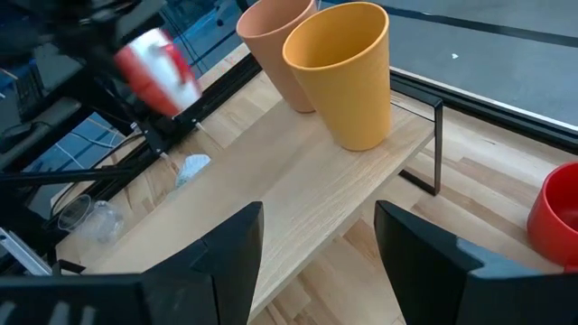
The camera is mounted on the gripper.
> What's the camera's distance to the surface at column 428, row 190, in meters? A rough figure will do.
0.41
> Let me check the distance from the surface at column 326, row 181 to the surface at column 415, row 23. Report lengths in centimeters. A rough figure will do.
221
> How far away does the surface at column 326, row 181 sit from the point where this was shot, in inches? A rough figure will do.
12
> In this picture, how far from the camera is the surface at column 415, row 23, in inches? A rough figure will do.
82
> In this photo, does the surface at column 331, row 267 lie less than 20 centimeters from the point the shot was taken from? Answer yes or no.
no
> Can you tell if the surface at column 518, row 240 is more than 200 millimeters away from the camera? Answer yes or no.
yes
